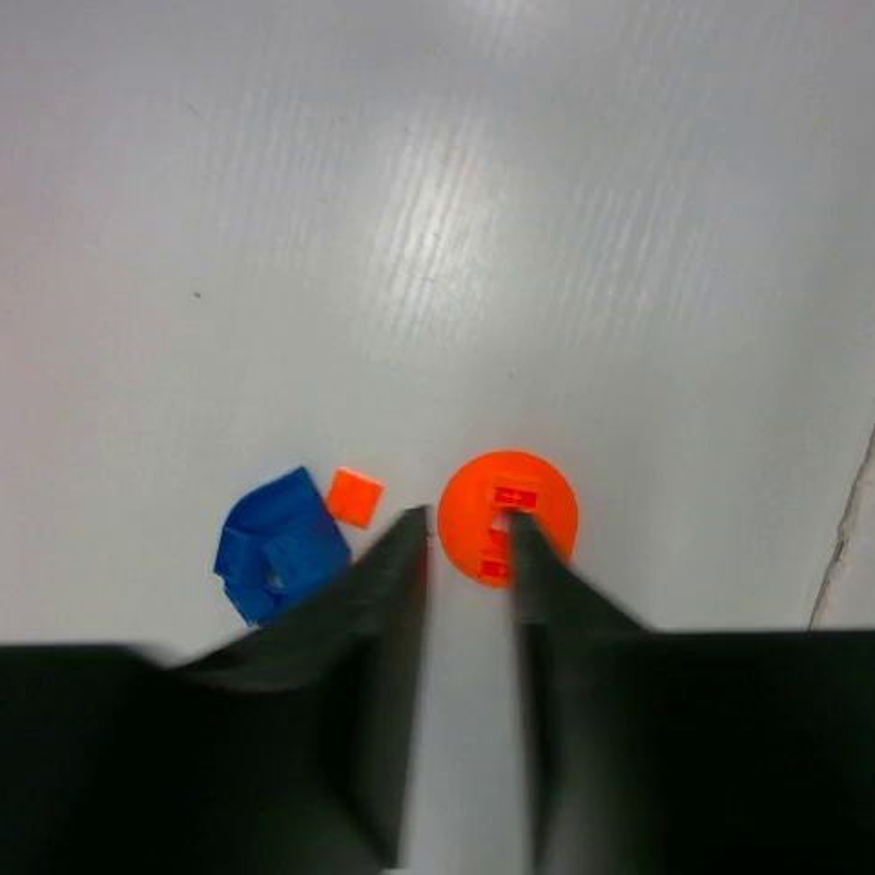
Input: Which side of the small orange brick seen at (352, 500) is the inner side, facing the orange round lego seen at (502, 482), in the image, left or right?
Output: Right.
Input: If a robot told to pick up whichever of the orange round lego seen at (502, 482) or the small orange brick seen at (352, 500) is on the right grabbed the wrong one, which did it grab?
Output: The small orange brick.
